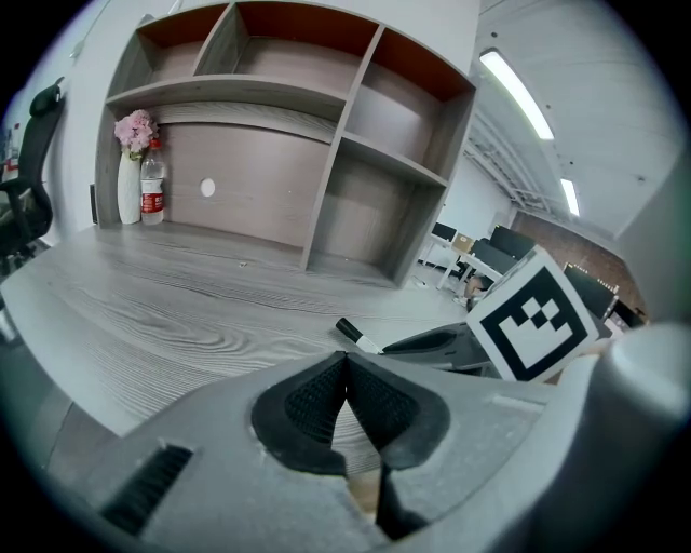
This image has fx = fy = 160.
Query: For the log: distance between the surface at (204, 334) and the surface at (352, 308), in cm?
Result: 22.1
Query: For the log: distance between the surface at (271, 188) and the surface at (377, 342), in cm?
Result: 41.2
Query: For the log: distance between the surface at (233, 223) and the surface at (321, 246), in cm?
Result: 25.2
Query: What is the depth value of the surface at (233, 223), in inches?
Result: 14.9
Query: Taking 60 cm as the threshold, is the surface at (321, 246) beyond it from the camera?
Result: No.
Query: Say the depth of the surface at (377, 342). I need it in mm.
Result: 227
